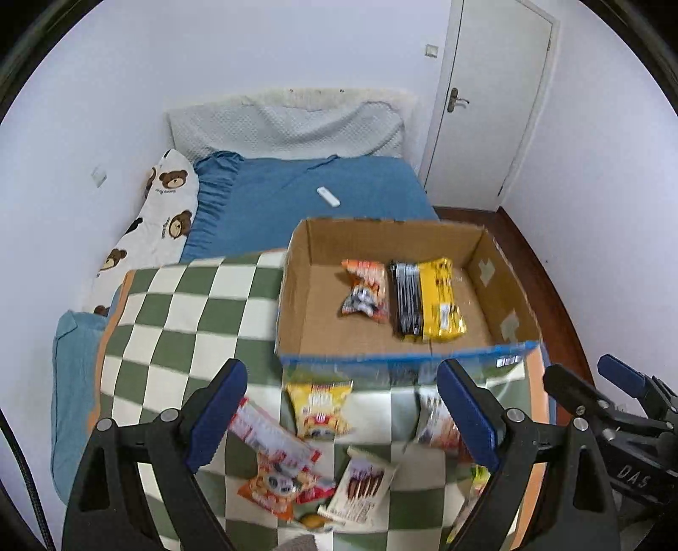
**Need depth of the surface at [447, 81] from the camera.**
Its depth is about 1150 millimeters.

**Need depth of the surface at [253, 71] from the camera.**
Its depth is about 1045 millimeters.

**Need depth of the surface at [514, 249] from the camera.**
Its depth is about 1747 millimeters.

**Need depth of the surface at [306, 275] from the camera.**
Its depth is about 441 millimeters.

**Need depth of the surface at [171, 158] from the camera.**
Its depth is about 1076 millimeters.

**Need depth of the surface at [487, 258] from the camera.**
Its depth is about 413 millimeters.

